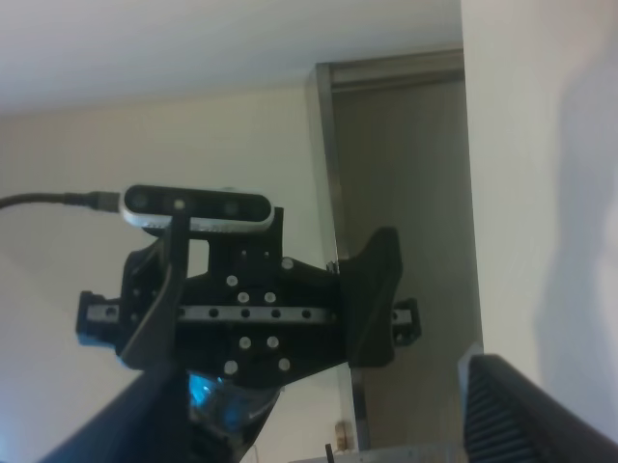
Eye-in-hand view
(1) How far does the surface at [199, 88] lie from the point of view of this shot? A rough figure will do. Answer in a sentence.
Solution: The range from the camera to the surface at [199, 88] is 131 cm.
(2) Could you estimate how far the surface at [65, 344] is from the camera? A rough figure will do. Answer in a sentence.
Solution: The depth of the surface at [65, 344] is 144 cm.
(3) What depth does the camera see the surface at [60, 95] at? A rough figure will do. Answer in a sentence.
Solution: The distance between the lens and the surface at [60, 95] is 123 cm.
